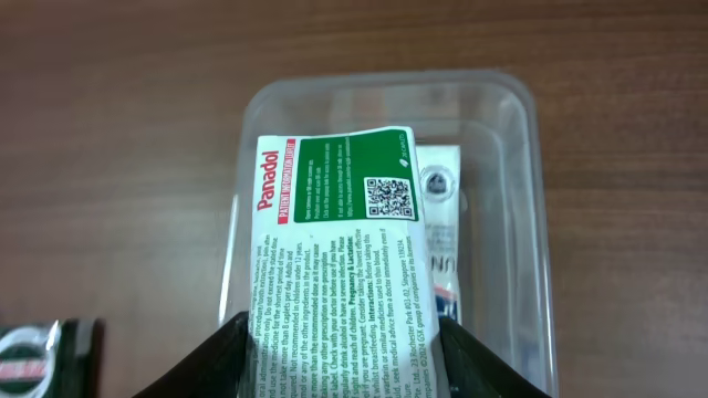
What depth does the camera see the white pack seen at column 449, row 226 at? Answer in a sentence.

The camera is 8.1 inches from the white pack seen at column 449, row 226.

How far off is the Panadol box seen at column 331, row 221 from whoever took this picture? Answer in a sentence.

It's about 3.7 inches away.

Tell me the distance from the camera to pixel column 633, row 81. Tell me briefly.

Around 9.8 inches.

